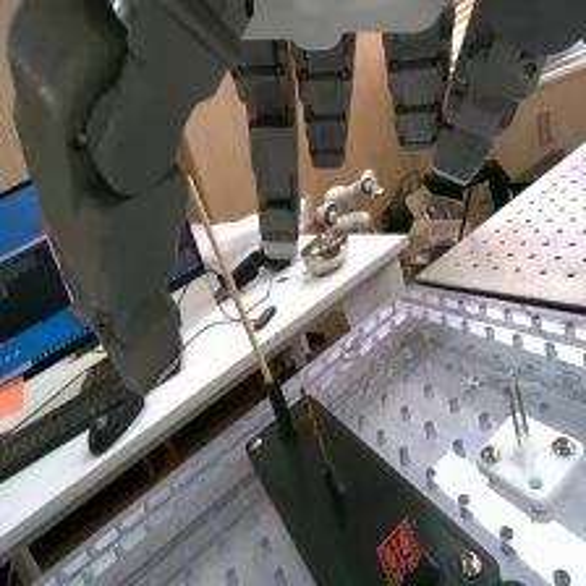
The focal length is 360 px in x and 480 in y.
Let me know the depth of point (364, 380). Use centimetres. 32.9 cm
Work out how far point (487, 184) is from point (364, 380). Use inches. 86.1 in
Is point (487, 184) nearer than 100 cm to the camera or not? no
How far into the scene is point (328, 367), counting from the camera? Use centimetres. 37.1 cm
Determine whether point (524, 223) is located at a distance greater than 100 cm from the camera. no
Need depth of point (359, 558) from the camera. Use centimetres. 18.7 cm
